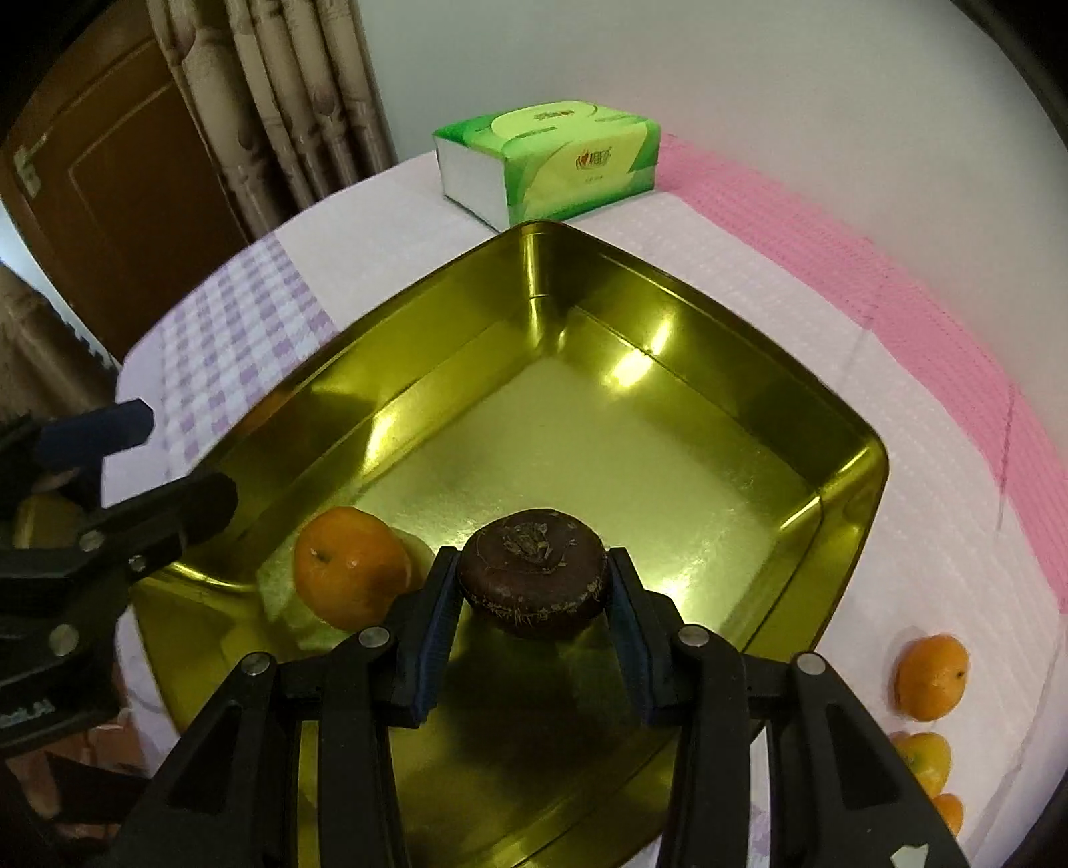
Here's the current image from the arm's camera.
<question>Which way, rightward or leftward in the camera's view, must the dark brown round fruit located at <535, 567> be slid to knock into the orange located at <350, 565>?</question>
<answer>leftward</answer>
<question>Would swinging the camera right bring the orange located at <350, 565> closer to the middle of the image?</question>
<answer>no</answer>
